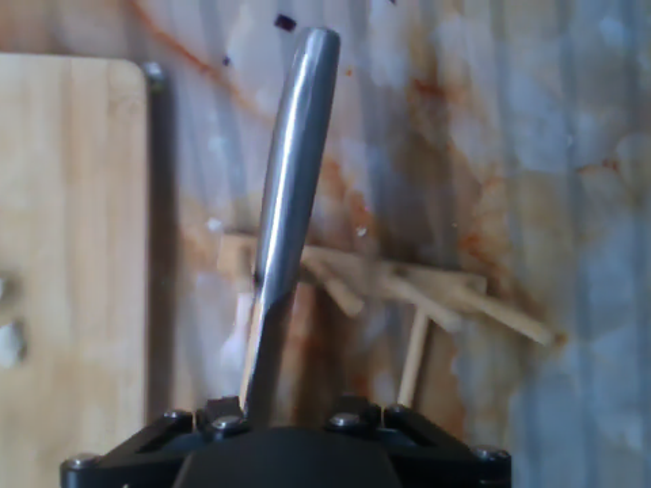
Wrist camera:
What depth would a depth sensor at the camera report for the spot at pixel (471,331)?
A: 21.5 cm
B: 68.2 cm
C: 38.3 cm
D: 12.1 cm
C
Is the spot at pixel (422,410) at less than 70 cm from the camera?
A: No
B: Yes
B
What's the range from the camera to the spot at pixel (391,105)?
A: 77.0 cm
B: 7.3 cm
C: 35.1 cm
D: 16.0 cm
C
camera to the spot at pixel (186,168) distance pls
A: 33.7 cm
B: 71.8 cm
A
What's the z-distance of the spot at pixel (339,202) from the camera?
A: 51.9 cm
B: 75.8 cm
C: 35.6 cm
C
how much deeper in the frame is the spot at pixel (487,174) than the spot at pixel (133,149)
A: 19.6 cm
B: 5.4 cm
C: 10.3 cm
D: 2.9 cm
B
